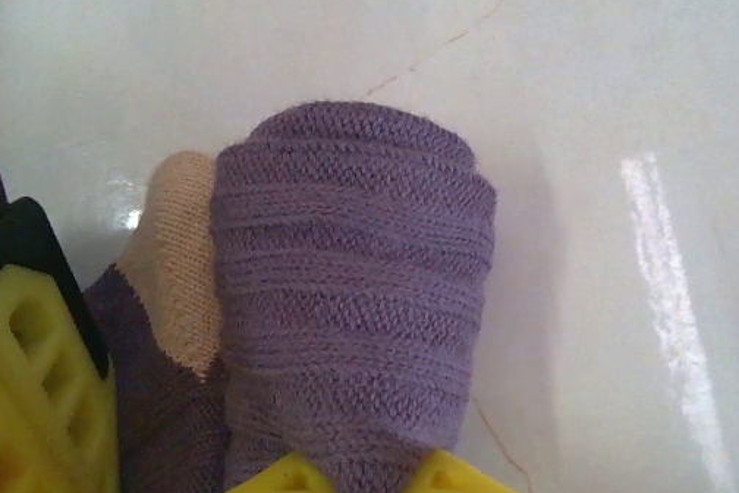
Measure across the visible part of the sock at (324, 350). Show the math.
True span ≈ 4.5 cm
Edges: (221, 337), (470, 369)
Span in the image = sqrt((470 - 221)^2 + (369 - 337)^2) = 251 px
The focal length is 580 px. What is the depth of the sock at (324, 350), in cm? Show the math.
Distance = focal length * true span / span in the image = 580 * 4.5 / 251 = 10.4 cm
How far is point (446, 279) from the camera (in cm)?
10.0
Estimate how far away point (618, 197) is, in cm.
12.5
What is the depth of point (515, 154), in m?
0.132
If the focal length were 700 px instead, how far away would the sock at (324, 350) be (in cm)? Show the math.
Distance = focal length * true span / span in the image = 700 * 4.5 / 251 = 12.5 cm
